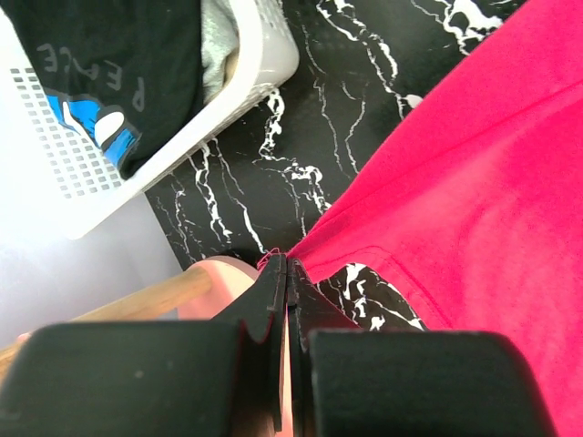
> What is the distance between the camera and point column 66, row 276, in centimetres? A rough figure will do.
41 cm
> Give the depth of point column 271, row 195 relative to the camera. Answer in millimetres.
339 mm
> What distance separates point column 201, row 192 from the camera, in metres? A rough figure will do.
0.40 m
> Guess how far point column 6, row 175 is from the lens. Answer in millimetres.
403 mm
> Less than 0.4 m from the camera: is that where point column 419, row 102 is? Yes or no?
Yes
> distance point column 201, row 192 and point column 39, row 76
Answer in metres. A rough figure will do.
0.19 m
